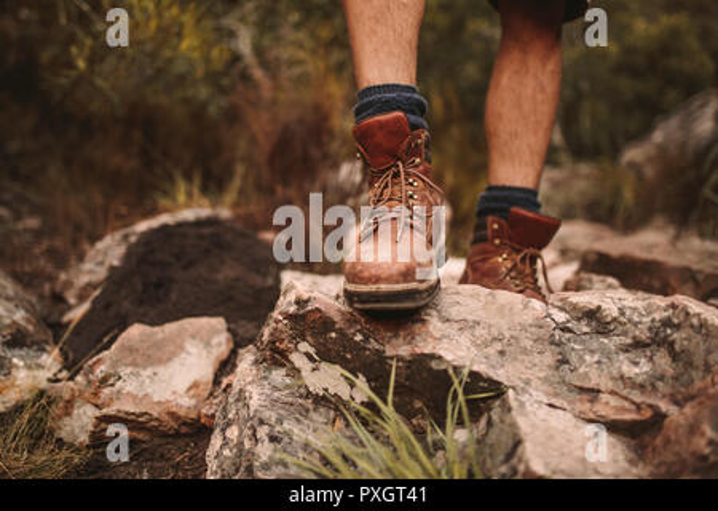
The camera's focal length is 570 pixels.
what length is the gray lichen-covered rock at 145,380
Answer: 254 mm
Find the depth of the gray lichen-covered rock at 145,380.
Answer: 752 mm
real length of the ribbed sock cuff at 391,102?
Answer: 83 mm
